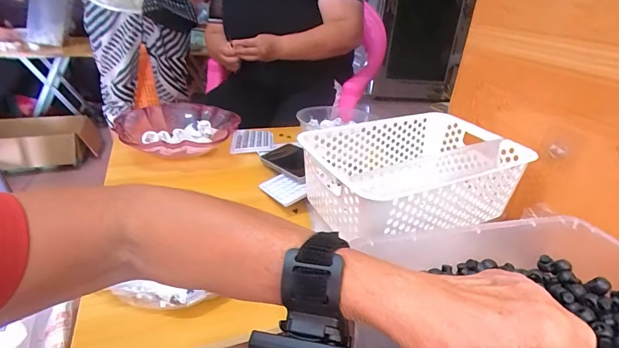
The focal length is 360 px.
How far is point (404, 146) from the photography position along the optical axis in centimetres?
66.4

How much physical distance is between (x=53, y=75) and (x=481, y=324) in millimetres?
2309

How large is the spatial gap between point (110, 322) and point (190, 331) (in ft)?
0.292

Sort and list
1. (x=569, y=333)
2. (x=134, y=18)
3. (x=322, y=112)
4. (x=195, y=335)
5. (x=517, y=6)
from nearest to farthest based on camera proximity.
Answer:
(x=569, y=333)
(x=195, y=335)
(x=517, y=6)
(x=322, y=112)
(x=134, y=18)

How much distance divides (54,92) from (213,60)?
44.43 inches

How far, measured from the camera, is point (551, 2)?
57.9cm

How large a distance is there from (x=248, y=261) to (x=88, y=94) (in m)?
2.226

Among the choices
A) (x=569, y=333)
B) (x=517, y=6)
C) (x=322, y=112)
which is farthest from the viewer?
(x=322, y=112)

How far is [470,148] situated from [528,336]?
1.679 feet

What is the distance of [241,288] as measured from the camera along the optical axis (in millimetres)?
233

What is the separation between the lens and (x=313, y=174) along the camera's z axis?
0.523 metres

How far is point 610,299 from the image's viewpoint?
35.5 centimetres

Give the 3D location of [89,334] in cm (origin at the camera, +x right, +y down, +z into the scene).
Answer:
(-23.0, 16.8, 37.4)

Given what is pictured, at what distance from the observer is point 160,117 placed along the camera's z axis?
2.642 feet

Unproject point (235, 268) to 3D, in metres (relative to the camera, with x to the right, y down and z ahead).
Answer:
(-0.046, 0.060, 0.226)

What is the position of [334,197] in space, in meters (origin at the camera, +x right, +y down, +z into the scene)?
(0.033, 0.032, 0.476)

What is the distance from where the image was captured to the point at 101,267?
0.235 meters

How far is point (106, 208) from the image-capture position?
23.4cm

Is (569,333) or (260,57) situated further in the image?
(260,57)

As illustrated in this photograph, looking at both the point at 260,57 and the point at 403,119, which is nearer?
the point at 403,119

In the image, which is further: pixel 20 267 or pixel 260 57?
pixel 260 57

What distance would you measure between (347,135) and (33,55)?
187.2 cm

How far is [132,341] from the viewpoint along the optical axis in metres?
0.371
